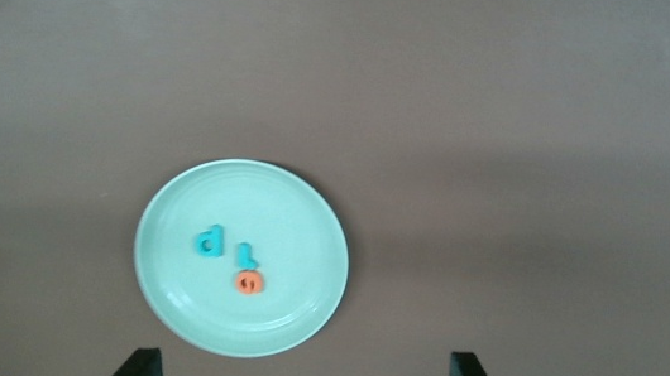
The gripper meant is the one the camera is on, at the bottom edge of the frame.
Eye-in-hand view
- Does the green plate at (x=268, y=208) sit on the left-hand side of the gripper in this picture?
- yes
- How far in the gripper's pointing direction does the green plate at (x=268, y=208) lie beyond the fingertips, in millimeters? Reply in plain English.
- Only counting the approach direction, the green plate at (x=268, y=208) is forward of the fingertip plane by 307mm.
